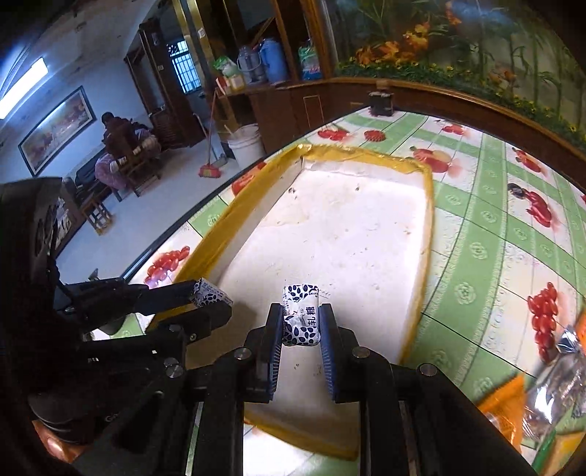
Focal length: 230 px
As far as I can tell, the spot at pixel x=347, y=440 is 11 cm from the camera.
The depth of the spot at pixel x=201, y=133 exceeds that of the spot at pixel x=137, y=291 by 293 cm.
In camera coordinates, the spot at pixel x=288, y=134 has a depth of 141 cm.
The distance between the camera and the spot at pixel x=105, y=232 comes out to 205 cm.
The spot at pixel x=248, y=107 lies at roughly 171 cm from the camera.
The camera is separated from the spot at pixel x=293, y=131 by 137 cm.
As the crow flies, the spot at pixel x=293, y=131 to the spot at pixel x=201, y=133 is 256 cm.
